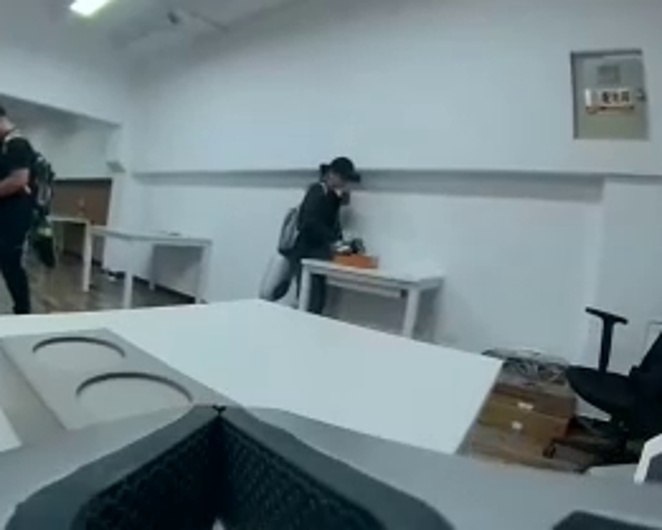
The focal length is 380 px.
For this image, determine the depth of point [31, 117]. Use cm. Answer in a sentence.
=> The z-distance from the camera to point [31, 117] is 415.8 centimeters.
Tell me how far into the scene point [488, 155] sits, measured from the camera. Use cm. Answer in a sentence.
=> The distance from the camera to point [488, 155] is 249.6 centimeters.
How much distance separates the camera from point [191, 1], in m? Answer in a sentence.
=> Measured from the camera, point [191, 1] is 3.172 meters away.
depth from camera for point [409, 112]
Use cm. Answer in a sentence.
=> The range from the camera to point [409, 112] is 270.7 centimeters.
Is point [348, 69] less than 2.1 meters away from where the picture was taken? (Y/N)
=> N
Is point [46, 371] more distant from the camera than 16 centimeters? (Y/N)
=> Y
